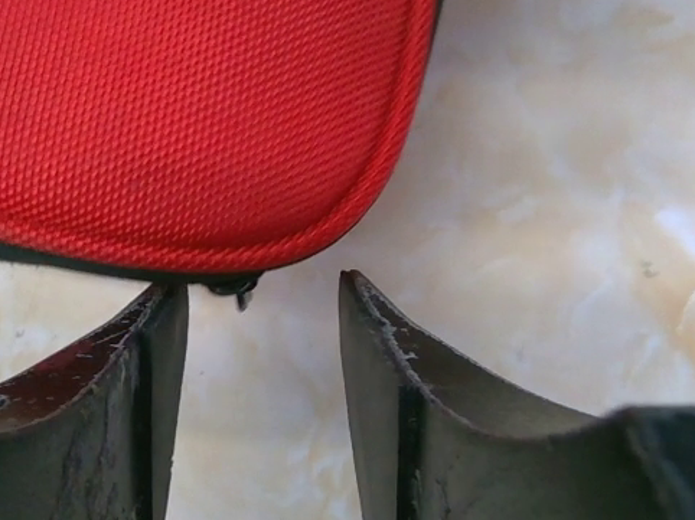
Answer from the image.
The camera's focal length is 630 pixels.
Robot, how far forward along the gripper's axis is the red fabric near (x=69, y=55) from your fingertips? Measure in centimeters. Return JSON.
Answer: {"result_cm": 1.5}
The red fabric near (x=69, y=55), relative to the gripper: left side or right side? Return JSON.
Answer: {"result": "left"}
